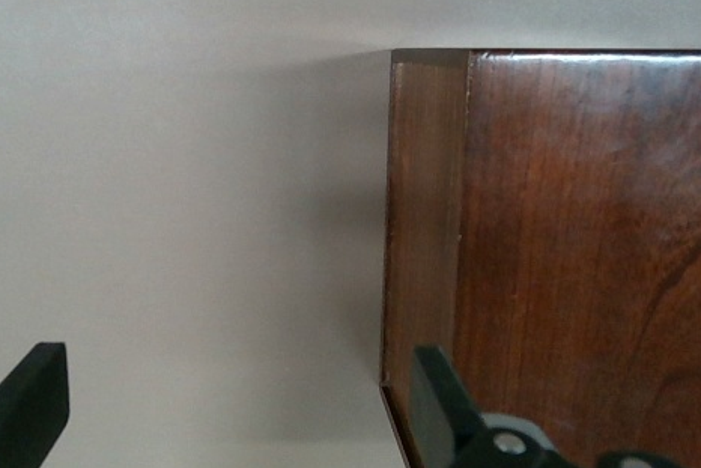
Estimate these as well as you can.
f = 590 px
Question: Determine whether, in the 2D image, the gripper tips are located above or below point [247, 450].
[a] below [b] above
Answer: b

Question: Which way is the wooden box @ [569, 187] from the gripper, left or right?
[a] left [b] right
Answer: b

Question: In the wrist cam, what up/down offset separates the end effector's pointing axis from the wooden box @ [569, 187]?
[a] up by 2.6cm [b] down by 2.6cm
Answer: a

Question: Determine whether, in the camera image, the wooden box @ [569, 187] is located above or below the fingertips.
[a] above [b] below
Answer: a

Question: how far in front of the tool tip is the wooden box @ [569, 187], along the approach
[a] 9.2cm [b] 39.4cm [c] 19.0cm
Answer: c

